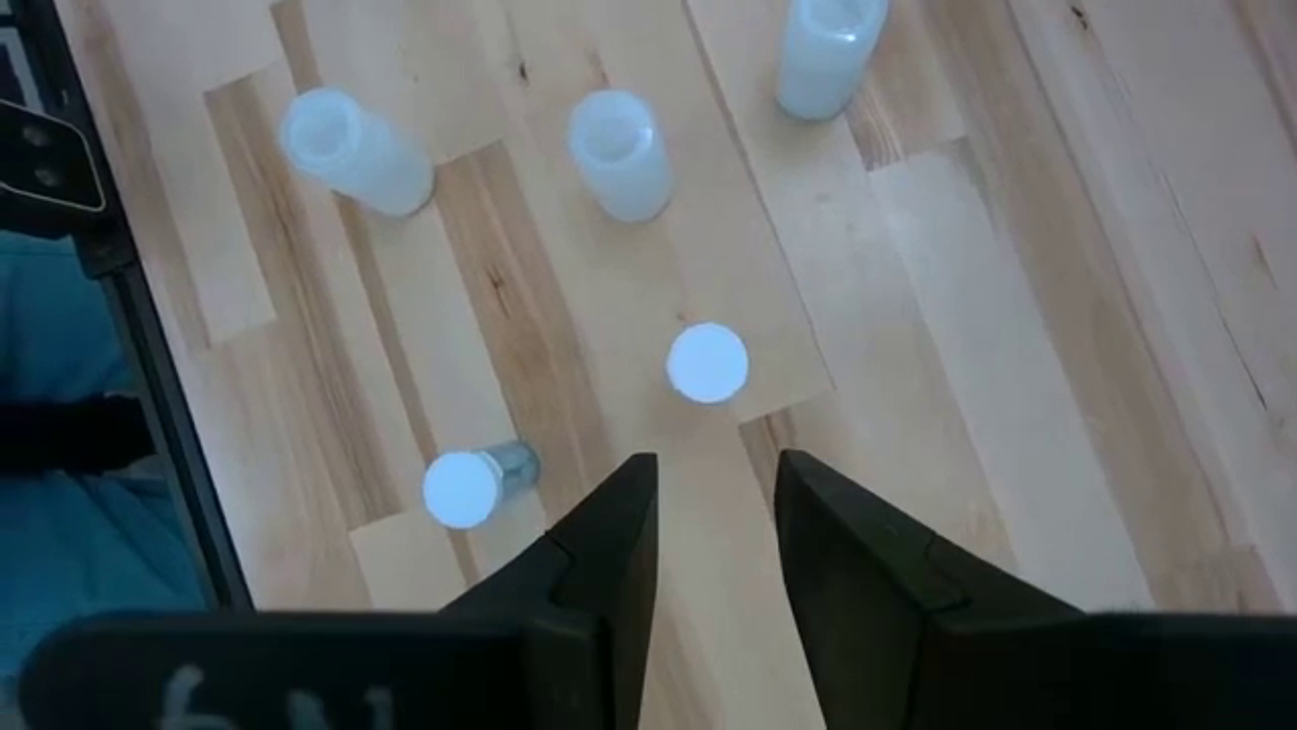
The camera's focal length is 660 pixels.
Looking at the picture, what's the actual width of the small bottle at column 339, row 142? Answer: 3.2 centimeters
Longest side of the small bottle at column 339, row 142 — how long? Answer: 6.2 centimeters
